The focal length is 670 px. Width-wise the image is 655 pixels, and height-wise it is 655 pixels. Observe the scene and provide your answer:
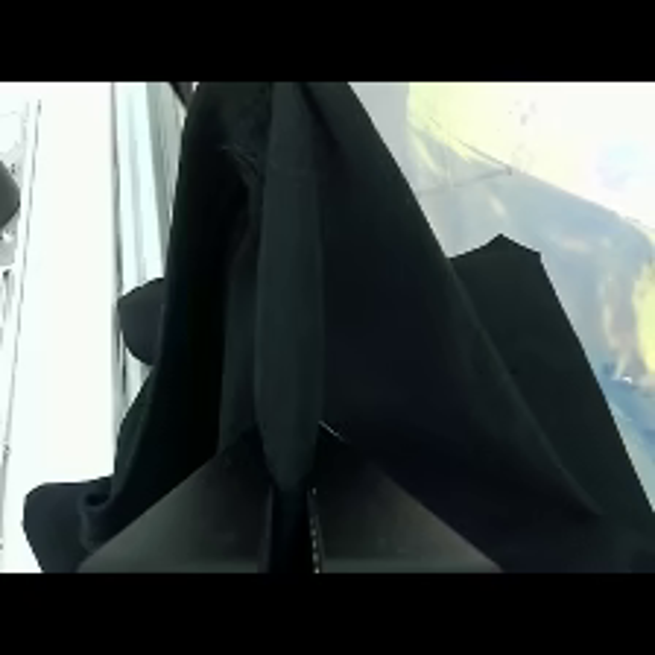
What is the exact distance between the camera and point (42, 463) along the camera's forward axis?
18.60 inches

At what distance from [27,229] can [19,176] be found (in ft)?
0.31

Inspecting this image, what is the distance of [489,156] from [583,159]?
74 millimetres

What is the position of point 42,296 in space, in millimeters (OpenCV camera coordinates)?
(-209, -57, 580)

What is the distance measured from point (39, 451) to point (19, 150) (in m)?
0.41

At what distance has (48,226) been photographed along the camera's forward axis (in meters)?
0.64

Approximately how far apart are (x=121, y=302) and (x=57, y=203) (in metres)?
0.19

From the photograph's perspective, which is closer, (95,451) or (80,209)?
(95,451)

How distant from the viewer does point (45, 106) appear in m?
0.79

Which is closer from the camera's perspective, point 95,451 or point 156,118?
point 95,451

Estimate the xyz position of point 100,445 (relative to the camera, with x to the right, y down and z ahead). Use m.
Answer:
(-0.128, 0.058, 0.468)

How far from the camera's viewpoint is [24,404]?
50.9cm

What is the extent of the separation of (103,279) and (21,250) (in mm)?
107

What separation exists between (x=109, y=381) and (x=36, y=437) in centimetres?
6.5

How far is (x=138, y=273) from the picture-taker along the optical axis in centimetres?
56.8

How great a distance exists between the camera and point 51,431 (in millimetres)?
487

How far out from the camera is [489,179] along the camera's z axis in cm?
55.3

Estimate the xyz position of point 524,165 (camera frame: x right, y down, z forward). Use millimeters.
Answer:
(197, -162, 548)

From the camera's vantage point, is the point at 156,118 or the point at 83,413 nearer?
the point at 83,413

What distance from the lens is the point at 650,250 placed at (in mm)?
466

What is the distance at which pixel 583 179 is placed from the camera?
0.52 m
